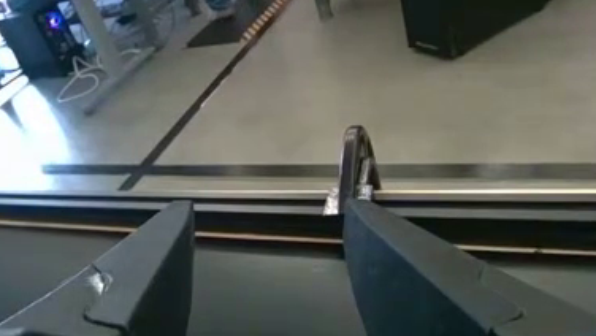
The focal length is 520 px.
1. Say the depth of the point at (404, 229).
Somewhere near 0.09m.
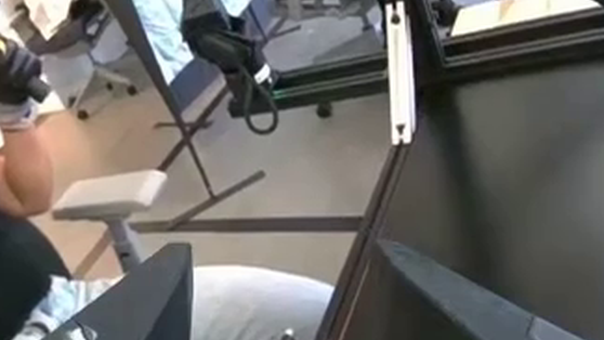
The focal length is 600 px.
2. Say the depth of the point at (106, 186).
Somewhere near 1.11m.
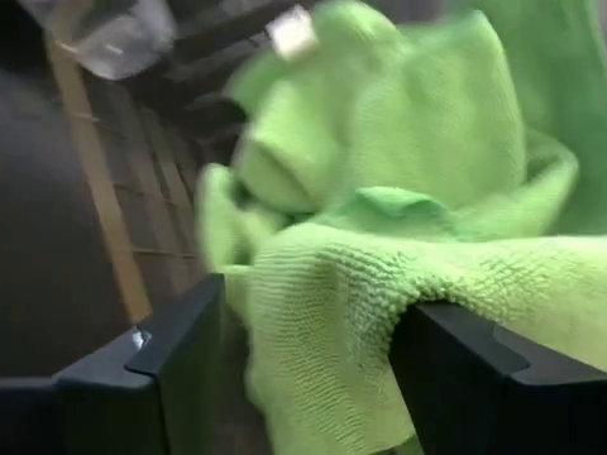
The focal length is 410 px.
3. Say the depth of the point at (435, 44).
Somewhere near 0.18m.
